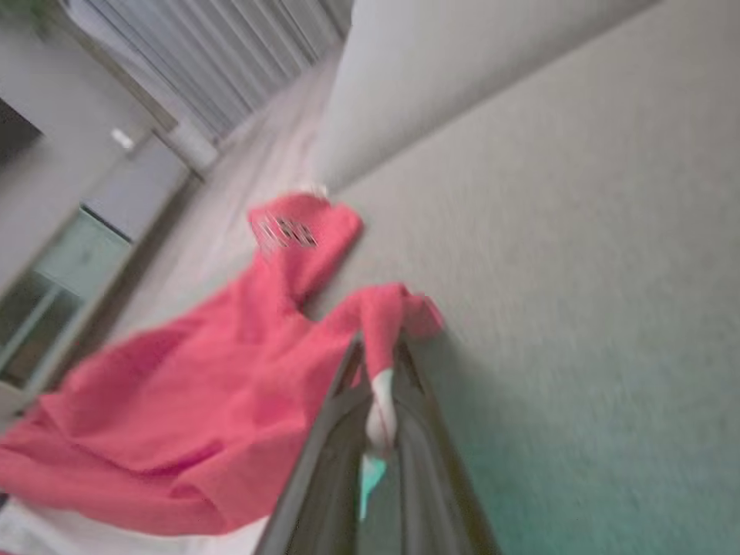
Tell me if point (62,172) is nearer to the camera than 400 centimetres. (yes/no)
Yes
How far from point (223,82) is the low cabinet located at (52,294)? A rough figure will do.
approx 250 centimetres
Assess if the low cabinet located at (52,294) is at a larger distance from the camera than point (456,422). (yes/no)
Yes
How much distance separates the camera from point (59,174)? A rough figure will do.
231 centimetres.
